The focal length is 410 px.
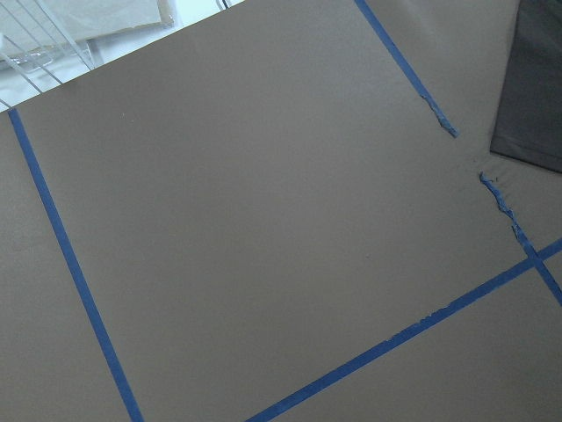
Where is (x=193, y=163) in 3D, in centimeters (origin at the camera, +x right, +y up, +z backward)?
(-9.2, 5.2, -42.7)

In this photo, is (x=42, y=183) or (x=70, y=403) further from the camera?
(x=42, y=183)

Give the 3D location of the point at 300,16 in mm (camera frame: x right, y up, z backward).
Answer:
(22, 225, -467)

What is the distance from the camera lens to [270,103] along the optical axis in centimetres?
44.3

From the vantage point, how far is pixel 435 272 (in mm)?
399

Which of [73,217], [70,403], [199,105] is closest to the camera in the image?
[70,403]

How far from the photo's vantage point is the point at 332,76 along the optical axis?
44.9 centimetres

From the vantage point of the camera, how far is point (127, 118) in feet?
1.442

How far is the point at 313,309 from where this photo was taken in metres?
0.393

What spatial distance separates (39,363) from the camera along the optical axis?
383 millimetres

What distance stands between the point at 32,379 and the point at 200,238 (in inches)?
7.94

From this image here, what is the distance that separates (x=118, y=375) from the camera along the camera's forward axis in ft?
1.247

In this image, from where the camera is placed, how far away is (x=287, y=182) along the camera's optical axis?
422 millimetres

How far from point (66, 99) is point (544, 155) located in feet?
1.687

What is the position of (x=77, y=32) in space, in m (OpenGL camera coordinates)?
(-0.274, 0.244, -0.548)

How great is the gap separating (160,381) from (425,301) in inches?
10.27

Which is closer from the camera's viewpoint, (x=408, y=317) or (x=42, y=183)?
(x=408, y=317)

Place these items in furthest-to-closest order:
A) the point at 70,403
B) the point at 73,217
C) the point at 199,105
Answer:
the point at 199,105
the point at 73,217
the point at 70,403

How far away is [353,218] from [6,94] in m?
0.424

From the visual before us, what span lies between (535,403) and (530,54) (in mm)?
363

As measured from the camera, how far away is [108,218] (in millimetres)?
415

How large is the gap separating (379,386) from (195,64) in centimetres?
38.2

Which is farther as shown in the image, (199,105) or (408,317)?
(199,105)
